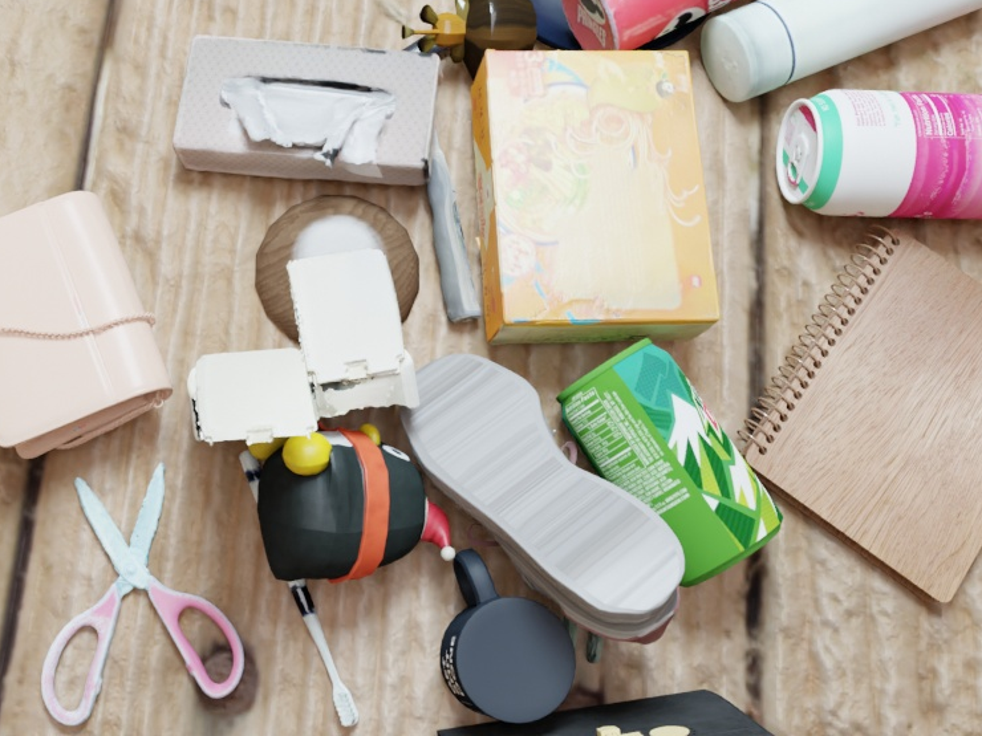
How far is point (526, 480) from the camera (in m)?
0.723
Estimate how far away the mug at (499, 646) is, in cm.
75.4
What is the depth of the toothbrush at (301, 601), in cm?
78.7
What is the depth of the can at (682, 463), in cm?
78.8
